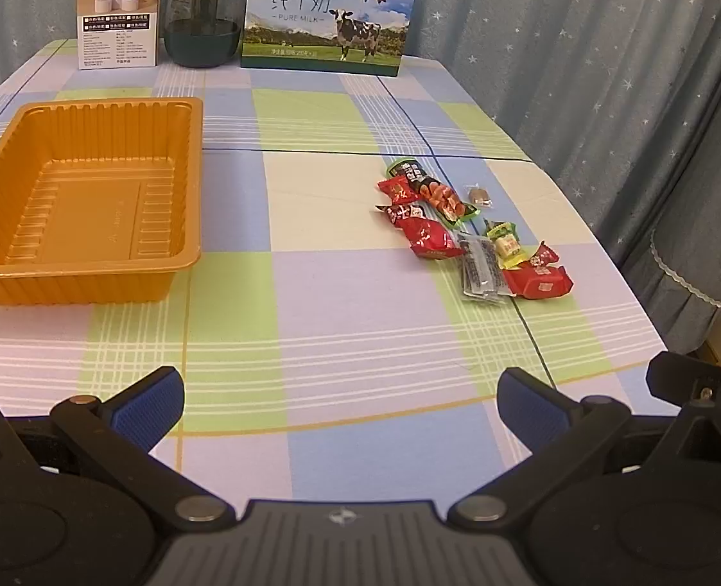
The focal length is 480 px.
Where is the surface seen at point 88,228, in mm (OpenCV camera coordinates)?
(-258, -58, 400)

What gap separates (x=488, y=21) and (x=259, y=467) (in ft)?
3.364

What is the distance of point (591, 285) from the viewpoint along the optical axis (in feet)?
1.595

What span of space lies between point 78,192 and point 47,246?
85 mm

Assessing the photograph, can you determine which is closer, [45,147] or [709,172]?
[45,147]

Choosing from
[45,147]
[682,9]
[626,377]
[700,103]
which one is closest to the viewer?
[626,377]

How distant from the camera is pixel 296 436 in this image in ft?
1.023

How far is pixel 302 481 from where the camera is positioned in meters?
0.291

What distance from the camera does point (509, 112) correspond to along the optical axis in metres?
1.143

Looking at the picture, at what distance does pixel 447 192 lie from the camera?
510 millimetres

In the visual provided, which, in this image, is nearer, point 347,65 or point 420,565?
point 420,565

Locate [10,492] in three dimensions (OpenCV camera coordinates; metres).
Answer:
(-0.052, 0.032, 0.054)

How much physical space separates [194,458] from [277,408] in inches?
2.72

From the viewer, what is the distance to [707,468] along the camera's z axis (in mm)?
62

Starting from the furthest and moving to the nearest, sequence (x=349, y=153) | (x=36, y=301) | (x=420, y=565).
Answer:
(x=349, y=153) → (x=36, y=301) → (x=420, y=565)

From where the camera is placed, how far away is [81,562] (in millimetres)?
45

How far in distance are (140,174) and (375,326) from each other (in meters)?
0.300

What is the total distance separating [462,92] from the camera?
802 millimetres

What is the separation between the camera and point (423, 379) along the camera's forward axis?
365 mm

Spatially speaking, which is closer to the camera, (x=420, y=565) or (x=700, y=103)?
(x=420, y=565)

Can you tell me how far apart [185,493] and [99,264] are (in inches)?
11.09

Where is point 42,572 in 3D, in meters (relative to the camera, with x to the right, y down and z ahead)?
(-0.038, 0.036, 0.042)

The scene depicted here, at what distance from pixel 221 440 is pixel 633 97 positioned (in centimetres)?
133.1
